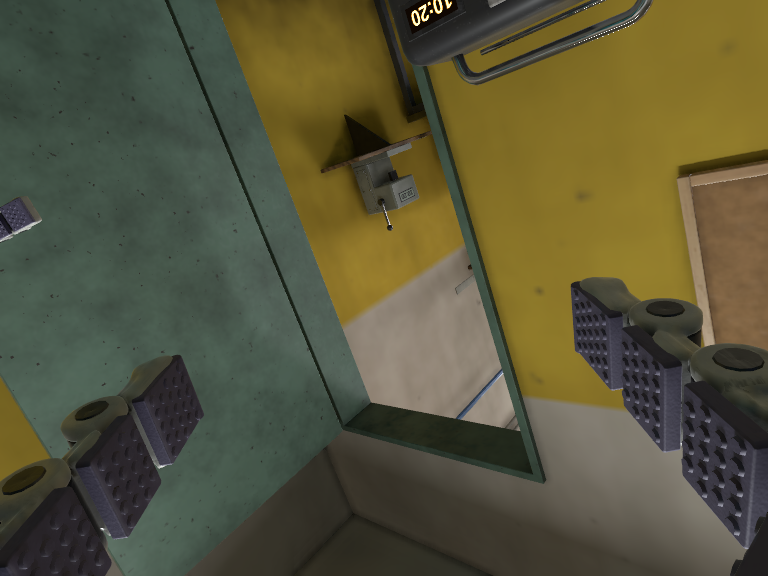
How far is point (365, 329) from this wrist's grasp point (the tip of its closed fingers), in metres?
2.586

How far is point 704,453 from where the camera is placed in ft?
0.284

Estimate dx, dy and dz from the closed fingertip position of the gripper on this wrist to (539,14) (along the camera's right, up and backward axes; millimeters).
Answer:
(133, 250, -266)

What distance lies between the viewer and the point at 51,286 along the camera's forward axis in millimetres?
1410

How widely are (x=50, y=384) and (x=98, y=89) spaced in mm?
903

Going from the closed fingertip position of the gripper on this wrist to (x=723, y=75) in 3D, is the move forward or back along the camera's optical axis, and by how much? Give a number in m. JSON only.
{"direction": "forward", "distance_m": 0.705}

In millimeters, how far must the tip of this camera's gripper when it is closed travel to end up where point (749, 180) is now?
1008

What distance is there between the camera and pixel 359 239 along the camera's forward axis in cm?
271.6

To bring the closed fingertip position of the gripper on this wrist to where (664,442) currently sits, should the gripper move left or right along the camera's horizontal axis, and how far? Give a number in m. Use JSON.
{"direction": "right", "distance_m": 0.060}

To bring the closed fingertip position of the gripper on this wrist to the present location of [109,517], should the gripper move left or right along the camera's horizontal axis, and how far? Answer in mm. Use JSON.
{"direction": "left", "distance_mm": 59}

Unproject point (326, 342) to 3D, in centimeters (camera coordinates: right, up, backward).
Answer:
(-25.6, -24.2, -218.1)

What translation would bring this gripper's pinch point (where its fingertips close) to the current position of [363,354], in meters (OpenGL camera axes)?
(-0.111, -0.348, -2.558)

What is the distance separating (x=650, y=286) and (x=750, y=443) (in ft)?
3.770

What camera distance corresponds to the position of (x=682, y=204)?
960 millimetres

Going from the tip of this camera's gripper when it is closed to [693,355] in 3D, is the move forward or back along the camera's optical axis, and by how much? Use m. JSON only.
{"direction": "back", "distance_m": 0.053}

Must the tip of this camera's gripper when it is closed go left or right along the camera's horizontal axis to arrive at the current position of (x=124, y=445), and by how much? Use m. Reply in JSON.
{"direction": "left", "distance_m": 0.059}

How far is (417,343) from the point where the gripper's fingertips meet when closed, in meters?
2.898

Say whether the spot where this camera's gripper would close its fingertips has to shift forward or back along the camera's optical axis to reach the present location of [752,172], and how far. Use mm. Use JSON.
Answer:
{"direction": "forward", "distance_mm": 719}

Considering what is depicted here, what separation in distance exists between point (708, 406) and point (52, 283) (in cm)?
166.9

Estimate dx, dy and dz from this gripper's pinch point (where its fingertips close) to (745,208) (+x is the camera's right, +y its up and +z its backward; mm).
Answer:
(668, 165, -755)
